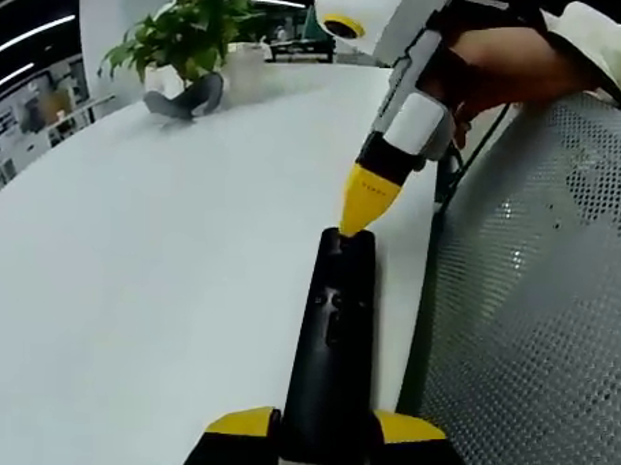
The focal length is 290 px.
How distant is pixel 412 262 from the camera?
0.626ft

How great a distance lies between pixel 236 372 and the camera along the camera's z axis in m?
0.135

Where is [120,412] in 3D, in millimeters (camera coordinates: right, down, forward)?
(-109, 95, 111)

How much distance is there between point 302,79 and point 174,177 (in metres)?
0.680

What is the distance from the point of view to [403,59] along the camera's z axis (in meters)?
0.155

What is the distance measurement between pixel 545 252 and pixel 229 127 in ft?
1.522

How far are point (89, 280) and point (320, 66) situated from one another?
133.9 cm

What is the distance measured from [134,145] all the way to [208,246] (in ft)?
1.258

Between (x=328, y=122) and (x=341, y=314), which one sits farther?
(x=328, y=122)

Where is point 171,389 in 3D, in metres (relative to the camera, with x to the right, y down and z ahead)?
(-0.077, 0.082, 0.126)

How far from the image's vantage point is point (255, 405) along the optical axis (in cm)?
12.1

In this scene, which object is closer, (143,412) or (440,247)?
(143,412)

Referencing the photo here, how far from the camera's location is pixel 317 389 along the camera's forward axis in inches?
4.06

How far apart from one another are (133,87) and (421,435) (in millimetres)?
3022

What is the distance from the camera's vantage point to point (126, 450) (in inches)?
3.70

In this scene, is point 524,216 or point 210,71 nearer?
point 524,216

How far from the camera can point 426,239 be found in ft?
0.687

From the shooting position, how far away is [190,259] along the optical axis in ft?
0.673

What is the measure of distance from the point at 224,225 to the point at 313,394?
6.62 inches

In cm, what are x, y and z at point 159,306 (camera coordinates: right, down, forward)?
(-10.3, 4.7, 17.1)

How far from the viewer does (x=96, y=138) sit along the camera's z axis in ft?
1.886

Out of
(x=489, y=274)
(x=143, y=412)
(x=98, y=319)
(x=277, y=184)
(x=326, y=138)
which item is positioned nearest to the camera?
(x=143, y=412)

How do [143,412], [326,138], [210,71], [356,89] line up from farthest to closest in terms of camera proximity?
[356,89] > [210,71] > [326,138] > [143,412]
